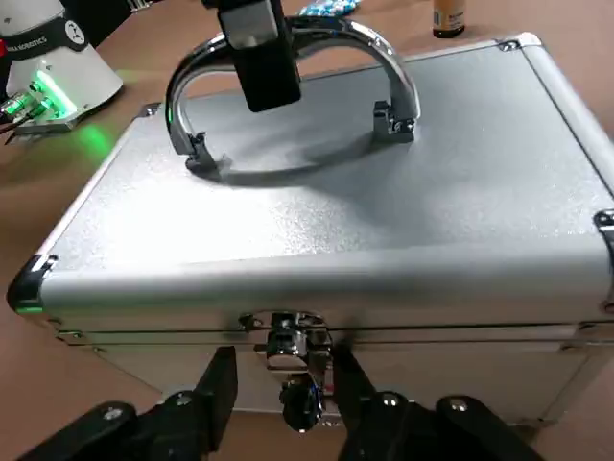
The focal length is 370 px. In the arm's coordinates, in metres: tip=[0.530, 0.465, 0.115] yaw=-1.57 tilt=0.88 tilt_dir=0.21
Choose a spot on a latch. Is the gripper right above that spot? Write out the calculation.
Latch: pixel (291, 353)
Where the gripper would land: (287, 362)
Offset right in the image ≈ 0.009 m
Offset up in the image ≈ -0.007 m (measured in the arm's xy plane; from this camera angle, the point appears above the landing spot)
Image right, in the arm's axes = (cos(yaw), sin(yaw)) = (cos(-1.57), sin(-1.57)) = (0.001, -1.000)
Image up, in the arm's axes = (-sin(yaw), cos(yaw)) = (1.000, 0.001)
Move = offset right × image right + offset up × image up = 0.009 × (0.001, -1.000) + (-0.007) × (1.000, 0.001) = (-0.007, -0.009) m
Target = tip + move = (0.530, 0.465) + (-0.007, -0.009) = (0.523, 0.456) m
Distance to move = √((-0.007)² + (-0.009)²) = 0.011 m
Lined up (within 0.02 m)? 0.011 < 0.02, so yes
